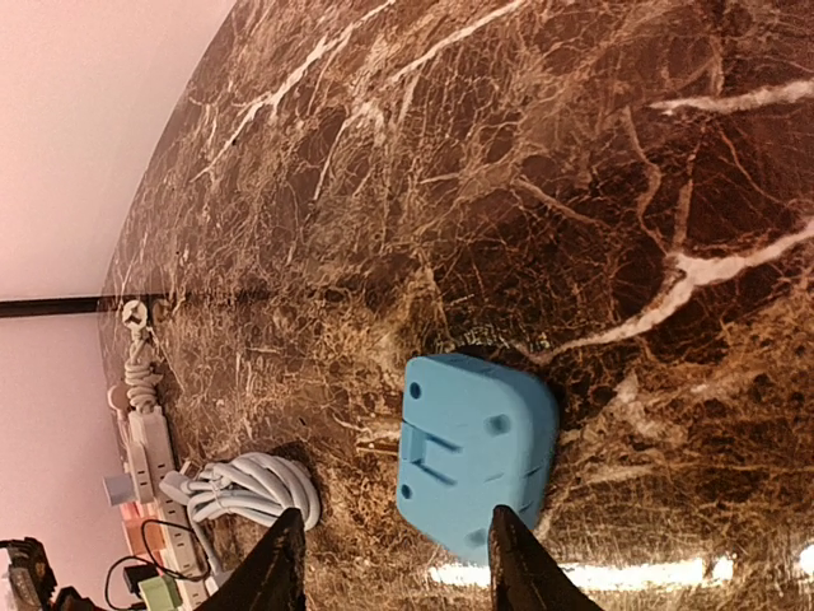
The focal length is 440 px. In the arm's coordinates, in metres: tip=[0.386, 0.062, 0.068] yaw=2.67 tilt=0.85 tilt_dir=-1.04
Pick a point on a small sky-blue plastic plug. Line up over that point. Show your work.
Small sky-blue plastic plug: at (477, 471)
Spot straight below the gripper: (490, 474)
Error right in the image ≈ -0.005 m
Error up in the image ≈ 0.000 m
Image right, in the arm's axes = (cos(yaw), sin(yaw)) = (cos(2.67), sin(2.67)) = (-0.891, 0.454)
Image up, in the arm's axes = (-sin(yaw), cos(yaw)) = (-0.454, -0.891)
Move = error right × image right + error up × image up = -0.005 × (-0.891, 0.454) + 0.000 × (-0.454, -0.891) = (0.004, -0.002) m
Target = tip + move = (0.386, 0.062) + (0.004, -0.002) = (0.390, 0.060) m
Length of the move = √(0.004² + (-0.002)²) = 0.004 m
Lined up before moving (within 0.02 m)? 0.004 < 0.02, so yes
